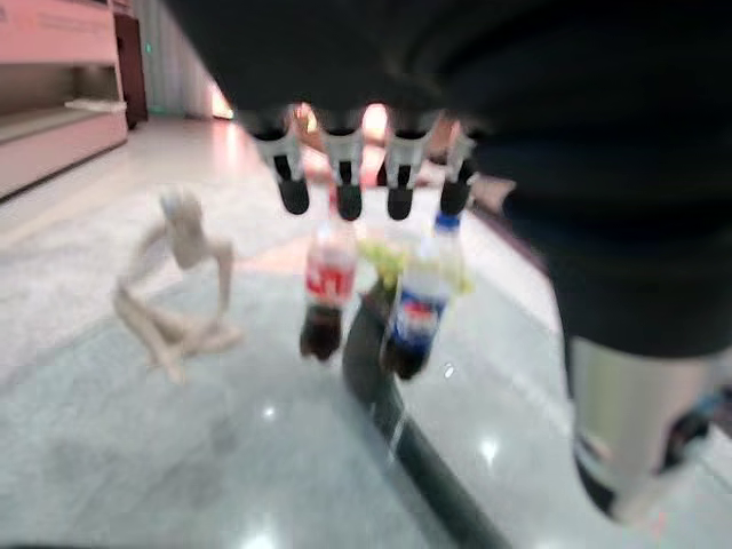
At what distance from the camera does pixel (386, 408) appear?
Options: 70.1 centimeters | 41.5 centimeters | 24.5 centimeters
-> 41.5 centimeters
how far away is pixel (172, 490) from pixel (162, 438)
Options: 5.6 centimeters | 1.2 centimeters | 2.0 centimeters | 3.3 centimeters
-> 5.6 centimeters
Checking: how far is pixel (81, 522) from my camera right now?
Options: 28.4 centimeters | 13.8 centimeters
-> 28.4 centimeters
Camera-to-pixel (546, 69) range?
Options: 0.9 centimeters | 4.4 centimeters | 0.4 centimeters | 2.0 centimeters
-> 4.4 centimeters
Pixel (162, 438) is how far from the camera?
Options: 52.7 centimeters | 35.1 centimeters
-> 35.1 centimeters
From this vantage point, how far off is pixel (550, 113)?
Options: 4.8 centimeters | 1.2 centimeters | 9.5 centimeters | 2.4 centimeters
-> 4.8 centimeters
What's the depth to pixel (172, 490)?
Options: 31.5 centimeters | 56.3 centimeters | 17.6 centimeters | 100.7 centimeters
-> 31.5 centimeters
